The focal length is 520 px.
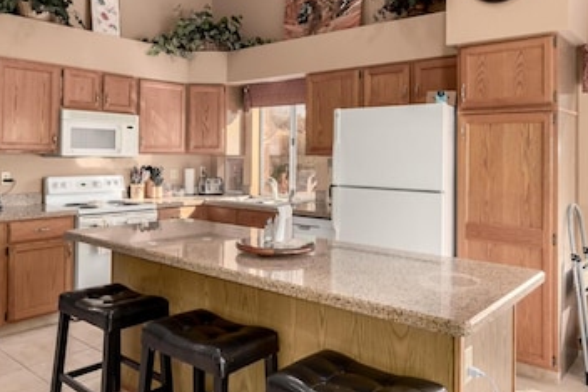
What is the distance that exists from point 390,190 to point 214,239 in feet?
4.82

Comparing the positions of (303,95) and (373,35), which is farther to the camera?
(303,95)

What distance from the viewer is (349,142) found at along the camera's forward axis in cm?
388

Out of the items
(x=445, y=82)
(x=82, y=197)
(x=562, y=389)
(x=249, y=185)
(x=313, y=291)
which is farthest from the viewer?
(x=249, y=185)

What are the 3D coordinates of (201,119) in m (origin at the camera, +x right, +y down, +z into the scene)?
(-1.01, -0.84, 5.54)

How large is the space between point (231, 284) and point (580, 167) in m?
2.74

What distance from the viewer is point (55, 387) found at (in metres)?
2.76

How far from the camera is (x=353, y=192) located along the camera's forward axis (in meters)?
3.87

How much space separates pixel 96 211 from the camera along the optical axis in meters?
4.32

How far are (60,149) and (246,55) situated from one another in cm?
206

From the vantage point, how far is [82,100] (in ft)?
15.0

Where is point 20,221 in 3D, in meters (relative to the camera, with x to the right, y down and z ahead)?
(-2.04, 0.18, 3.83)

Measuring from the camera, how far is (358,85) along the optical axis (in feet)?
14.6

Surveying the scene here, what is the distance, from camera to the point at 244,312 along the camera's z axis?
2.42m

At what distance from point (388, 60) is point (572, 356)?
8.20ft

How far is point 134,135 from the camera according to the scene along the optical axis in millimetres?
4962

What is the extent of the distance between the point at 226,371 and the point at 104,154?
332 cm

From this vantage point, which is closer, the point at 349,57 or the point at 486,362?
the point at 486,362

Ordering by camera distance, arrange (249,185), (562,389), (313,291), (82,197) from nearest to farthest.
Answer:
1. (313,291)
2. (562,389)
3. (82,197)
4. (249,185)

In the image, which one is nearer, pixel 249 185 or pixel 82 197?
pixel 82 197

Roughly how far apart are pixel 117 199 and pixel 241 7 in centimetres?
254

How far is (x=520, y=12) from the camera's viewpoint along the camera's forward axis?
3.28 m

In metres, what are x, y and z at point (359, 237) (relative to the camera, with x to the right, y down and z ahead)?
(0.47, 0.29, 3.85)
